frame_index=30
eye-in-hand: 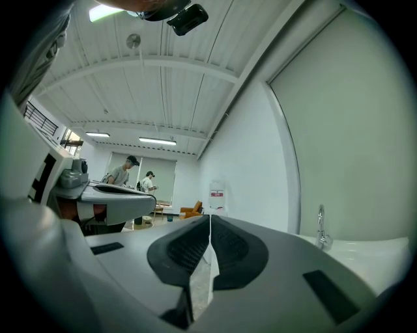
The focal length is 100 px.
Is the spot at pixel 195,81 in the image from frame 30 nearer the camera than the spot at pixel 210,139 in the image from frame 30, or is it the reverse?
The spot at pixel 195,81 in the image from frame 30.

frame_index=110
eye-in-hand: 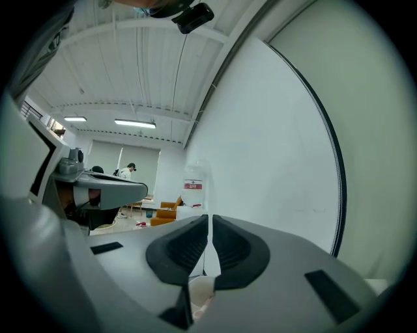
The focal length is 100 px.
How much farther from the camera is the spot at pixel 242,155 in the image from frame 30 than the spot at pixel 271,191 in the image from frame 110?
3.0 ft.

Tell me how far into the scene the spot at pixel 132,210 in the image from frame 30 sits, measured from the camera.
About 0.3 ft.

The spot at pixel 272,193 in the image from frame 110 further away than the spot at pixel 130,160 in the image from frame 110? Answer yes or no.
No.

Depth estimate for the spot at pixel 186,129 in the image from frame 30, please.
About 9.5 ft.

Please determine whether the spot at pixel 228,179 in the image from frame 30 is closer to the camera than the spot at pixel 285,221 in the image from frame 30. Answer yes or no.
No.

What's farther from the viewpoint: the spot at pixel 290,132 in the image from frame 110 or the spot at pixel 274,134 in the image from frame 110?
The spot at pixel 274,134 in the image from frame 110.

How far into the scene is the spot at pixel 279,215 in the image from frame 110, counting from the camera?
About 1.0 ft.

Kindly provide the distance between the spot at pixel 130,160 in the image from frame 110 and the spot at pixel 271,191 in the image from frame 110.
About 15.7 ft.

